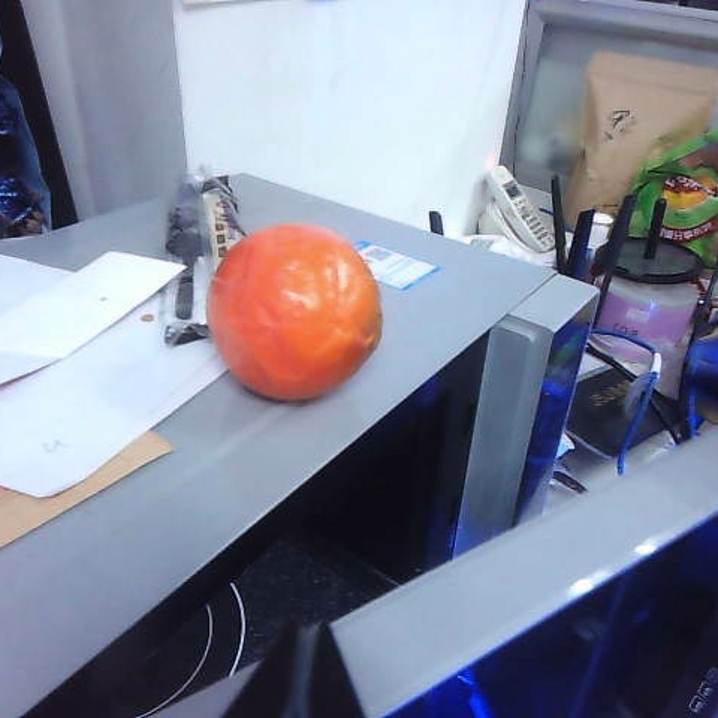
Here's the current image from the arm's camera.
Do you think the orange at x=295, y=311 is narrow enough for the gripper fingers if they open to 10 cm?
Yes.
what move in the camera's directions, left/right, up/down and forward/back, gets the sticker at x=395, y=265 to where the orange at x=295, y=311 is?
Left: 4.5 cm, down: 4.2 cm, back: 17.1 cm.
